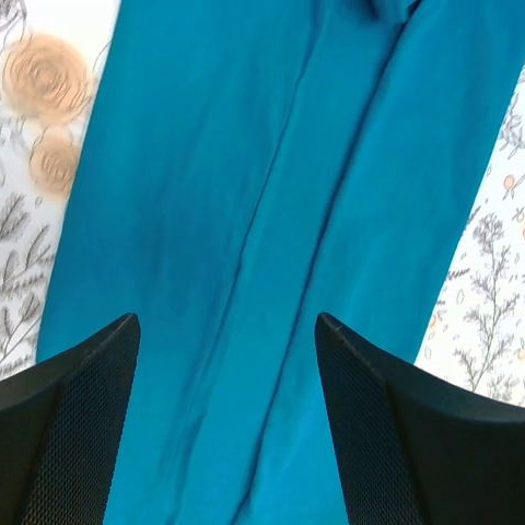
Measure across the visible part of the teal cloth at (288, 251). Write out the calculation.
Physical span ≈ 23.5 cm
Endpoints: (73, 194), (438, 292)
Span in pixels = √((438 − 73)² + (292 − 194)²) = 378 px
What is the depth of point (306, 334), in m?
0.271
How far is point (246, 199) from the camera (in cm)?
24.3
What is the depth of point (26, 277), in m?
0.229
